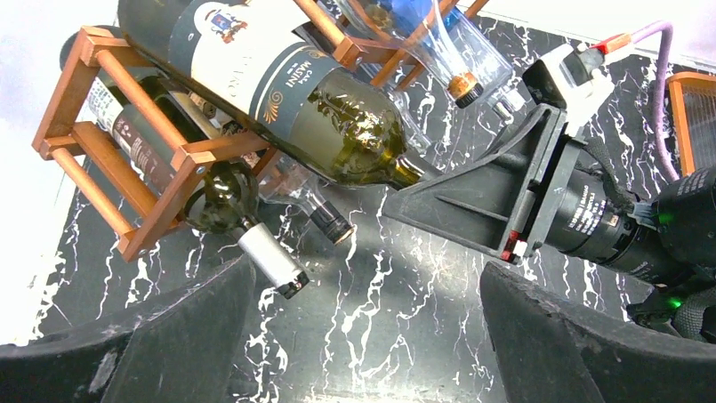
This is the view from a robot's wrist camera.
- Gust hitting the wine bottle seen at <223, 44> on its centre-facing side: would it move left or right in the photo?
- Left.
- Does the wine bottle seen at <223, 44> lie within pixel columns width / 2 to width?
- No.
